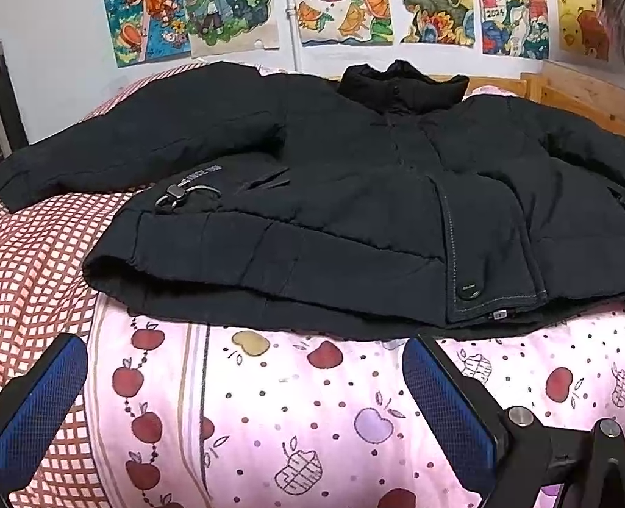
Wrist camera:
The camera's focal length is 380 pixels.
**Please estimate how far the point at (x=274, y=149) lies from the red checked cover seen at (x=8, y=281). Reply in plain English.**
My estimate is 36.2 centimetres.

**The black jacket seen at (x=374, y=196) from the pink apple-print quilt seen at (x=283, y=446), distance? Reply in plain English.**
It comes to 14.5 centimetres.

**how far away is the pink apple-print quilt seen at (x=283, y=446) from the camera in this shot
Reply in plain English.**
About 15.4 centimetres.

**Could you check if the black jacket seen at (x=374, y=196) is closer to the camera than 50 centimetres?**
yes

